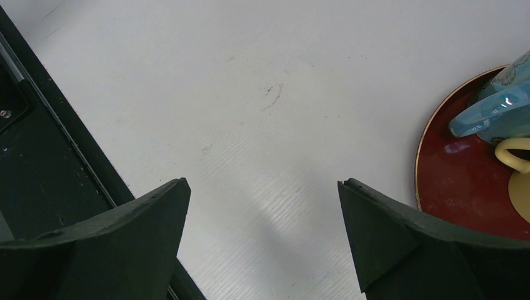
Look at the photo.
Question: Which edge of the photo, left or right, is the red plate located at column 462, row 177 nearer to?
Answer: right

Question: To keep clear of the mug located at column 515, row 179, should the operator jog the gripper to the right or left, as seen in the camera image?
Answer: left

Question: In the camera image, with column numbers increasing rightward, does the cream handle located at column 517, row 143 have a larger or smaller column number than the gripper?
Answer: larger

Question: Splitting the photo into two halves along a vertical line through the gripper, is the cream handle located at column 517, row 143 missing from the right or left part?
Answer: left

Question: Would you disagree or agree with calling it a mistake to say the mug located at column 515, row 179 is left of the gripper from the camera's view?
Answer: agree

